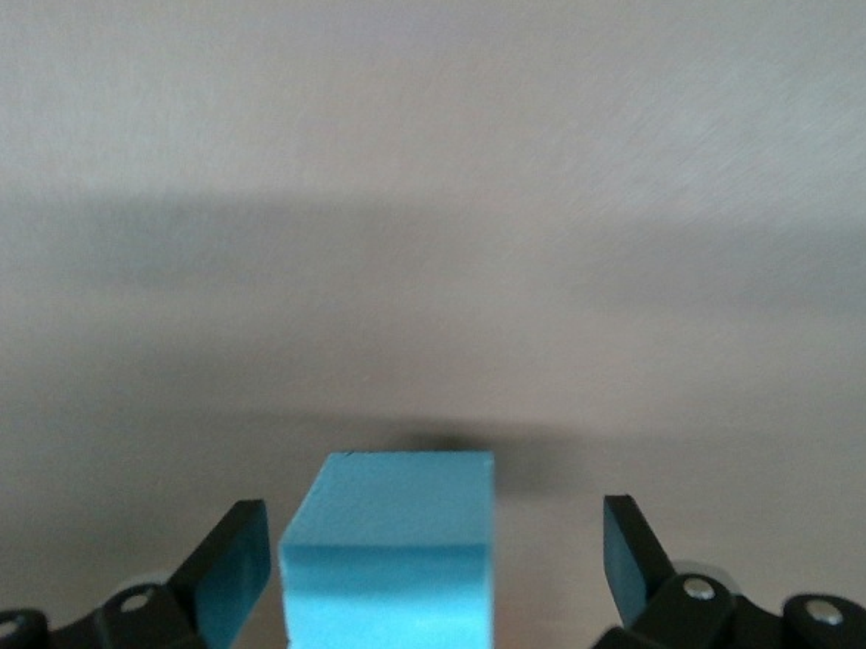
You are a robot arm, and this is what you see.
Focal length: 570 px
Horizontal alignment with the light blue block at <385, 549> requires moving which way, left or right?
Left.

